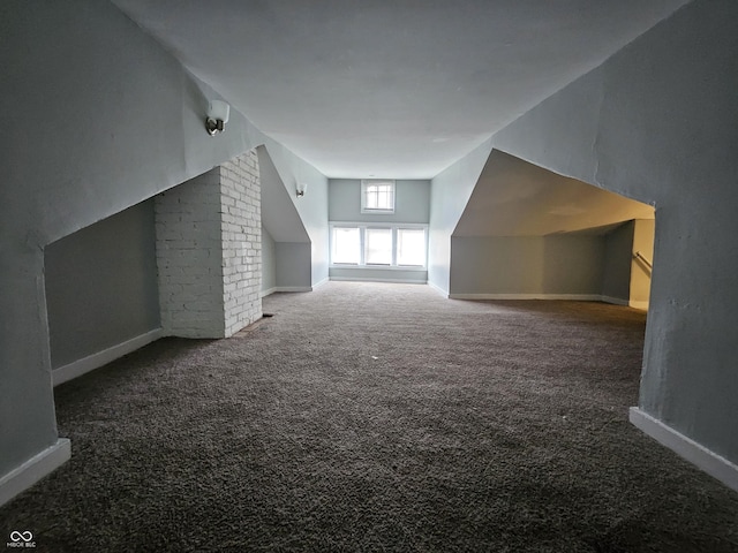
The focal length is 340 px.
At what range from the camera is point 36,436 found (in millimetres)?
1373

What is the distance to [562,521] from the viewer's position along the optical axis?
46.8 inches

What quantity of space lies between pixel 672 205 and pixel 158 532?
2526 mm

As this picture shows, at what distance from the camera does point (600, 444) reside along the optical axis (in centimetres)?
167

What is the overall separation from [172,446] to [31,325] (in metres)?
0.78

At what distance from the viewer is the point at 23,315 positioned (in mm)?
1308

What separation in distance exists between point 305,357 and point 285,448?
1262mm

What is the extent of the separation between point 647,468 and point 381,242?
22.3ft

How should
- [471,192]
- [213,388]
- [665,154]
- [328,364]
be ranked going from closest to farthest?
[665,154], [213,388], [328,364], [471,192]

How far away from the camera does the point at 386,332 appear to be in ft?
12.1

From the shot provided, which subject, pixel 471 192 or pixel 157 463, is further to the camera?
pixel 471 192

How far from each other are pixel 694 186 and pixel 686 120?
30 centimetres

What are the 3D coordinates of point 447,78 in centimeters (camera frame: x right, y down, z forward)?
(58, -145, 246)

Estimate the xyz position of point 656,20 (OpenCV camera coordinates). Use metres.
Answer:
(1.44, -1.29, 1.69)

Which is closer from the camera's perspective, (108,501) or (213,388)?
(108,501)

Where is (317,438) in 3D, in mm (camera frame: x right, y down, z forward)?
(-256, 808, 1679)

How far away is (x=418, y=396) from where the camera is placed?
7.07ft

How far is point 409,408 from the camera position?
200 centimetres

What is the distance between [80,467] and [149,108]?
193 cm

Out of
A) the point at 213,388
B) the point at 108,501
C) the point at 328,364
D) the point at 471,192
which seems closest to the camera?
the point at 108,501

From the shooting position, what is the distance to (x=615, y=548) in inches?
42.6

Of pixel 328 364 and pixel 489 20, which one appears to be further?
pixel 328 364

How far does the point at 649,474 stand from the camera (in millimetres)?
1453
